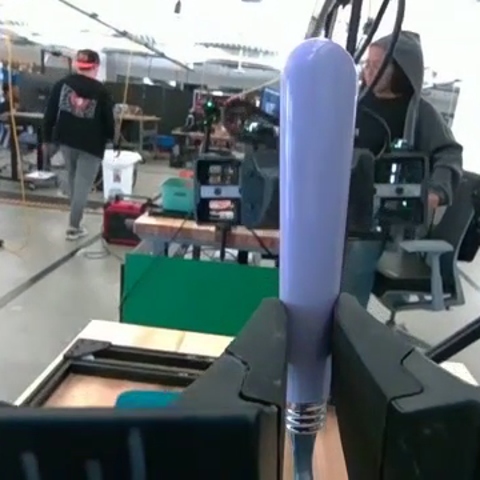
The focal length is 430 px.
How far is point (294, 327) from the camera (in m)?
0.098
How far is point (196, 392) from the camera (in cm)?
6.1
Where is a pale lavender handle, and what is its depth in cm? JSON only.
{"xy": [320, 75], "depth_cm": 8.0}
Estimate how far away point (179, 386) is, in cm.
71.1
